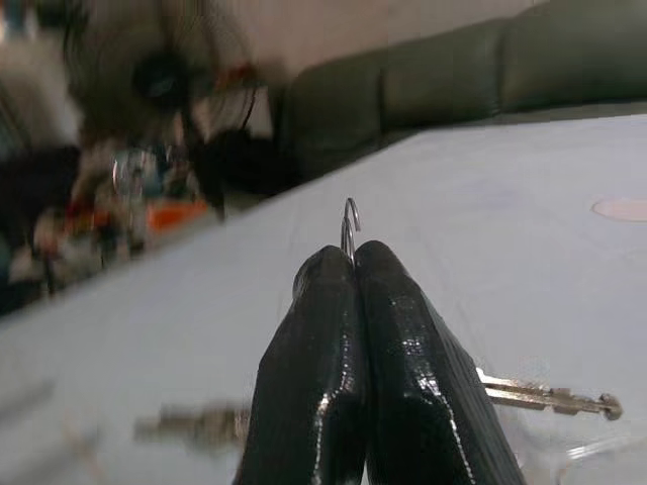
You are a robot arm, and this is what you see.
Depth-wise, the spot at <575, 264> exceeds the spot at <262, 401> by 19 cm.
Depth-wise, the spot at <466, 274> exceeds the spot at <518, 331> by 6 cm.
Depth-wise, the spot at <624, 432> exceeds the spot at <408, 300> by 7 cm.
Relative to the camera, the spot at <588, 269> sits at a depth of 25 cm.
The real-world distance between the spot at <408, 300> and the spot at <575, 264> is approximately 23 cm.
